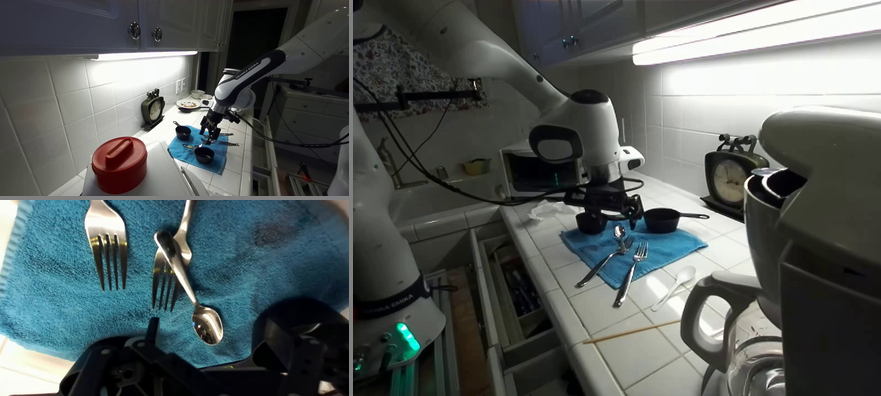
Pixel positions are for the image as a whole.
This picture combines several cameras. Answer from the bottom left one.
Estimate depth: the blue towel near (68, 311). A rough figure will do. 20 cm
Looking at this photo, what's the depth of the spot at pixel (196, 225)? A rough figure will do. 15 cm
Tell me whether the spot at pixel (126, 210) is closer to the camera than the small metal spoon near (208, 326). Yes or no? yes
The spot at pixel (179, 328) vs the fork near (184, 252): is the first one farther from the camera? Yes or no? yes
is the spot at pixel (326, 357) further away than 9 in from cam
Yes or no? no
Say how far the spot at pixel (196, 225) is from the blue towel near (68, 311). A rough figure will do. 15 cm
